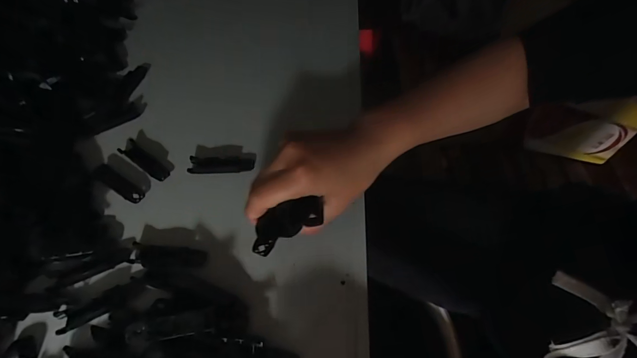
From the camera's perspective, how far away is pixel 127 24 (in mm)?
502

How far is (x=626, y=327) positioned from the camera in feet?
0.936

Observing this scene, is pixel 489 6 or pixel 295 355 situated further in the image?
pixel 489 6

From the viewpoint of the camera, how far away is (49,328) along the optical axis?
28.4cm

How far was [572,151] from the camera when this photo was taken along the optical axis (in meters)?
0.676

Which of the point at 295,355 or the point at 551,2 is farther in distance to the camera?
the point at 551,2

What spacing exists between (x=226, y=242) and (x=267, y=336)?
0.091 meters

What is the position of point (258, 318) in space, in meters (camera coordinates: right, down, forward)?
(-0.048, 0.111, 0.285)

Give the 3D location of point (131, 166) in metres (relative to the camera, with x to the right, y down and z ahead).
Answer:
(-0.193, -0.013, 0.370)

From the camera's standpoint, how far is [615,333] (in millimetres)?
287

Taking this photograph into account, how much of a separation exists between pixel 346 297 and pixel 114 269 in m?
0.200

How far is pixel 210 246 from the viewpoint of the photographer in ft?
1.054

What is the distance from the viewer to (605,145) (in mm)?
649

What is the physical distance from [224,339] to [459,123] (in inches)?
10.63

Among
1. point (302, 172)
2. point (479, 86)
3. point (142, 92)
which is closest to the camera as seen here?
point (302, 172)

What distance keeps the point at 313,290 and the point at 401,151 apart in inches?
5.52

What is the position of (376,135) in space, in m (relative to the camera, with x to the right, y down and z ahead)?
(0.049, -0.037, 0.301)

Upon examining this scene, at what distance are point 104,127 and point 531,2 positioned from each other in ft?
2.567

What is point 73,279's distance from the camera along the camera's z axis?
299mm

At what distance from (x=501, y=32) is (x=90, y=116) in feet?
2.399

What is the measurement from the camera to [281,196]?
0.266m

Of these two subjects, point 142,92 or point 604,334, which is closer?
point 604,334

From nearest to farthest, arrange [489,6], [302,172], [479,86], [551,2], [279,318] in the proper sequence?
[302,172] → [279,318] → [479,86] → [551,2] → [489,6]
